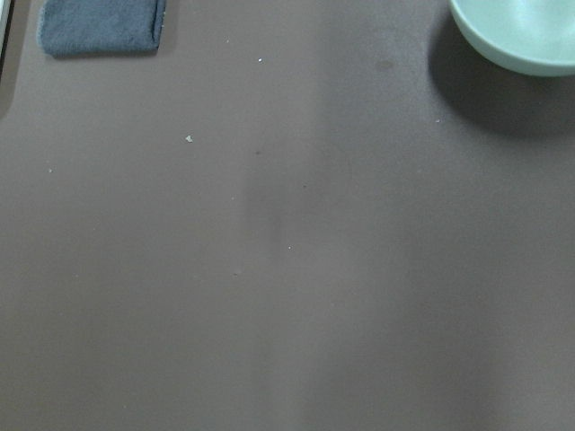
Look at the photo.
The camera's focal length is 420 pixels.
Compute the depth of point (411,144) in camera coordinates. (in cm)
28.8 centimetres.

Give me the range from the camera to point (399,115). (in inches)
11.5 inches.

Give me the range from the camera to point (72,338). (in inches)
13.9 inches.

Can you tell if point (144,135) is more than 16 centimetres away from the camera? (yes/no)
Yes.

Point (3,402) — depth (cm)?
36.7 centimetres.

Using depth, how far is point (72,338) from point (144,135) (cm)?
18.3 centimetres.

